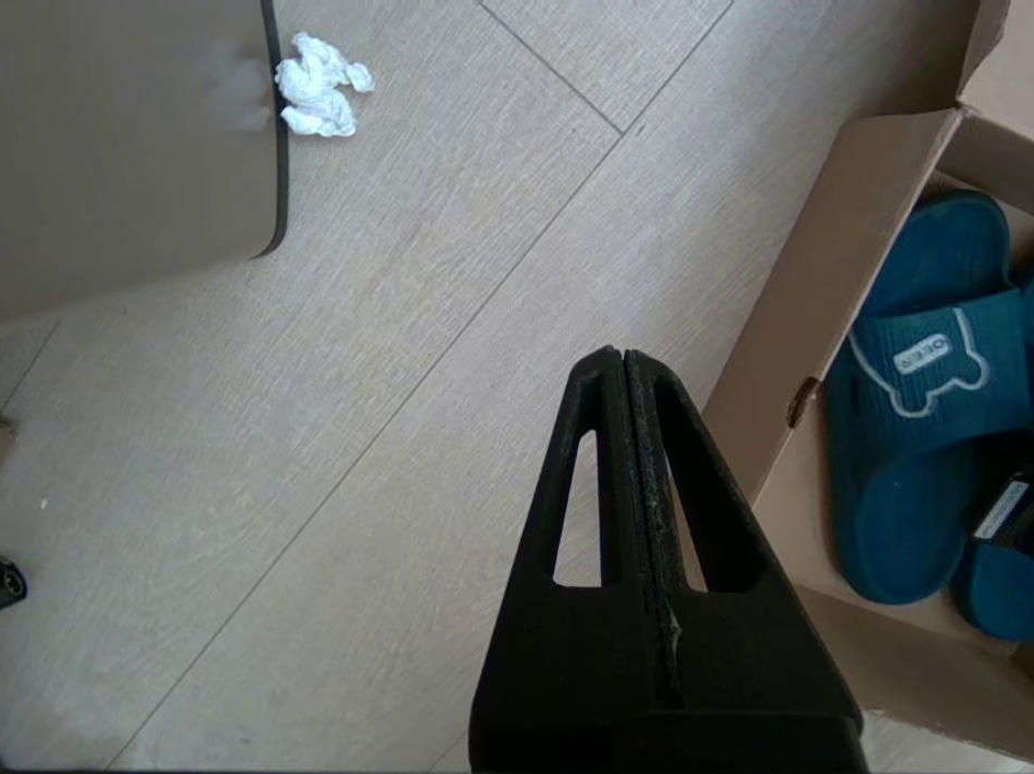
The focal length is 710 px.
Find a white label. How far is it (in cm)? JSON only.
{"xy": [933, 347], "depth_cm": 42.6}
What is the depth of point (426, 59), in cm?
43.6
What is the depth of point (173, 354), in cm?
48.0
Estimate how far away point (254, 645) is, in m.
0.544
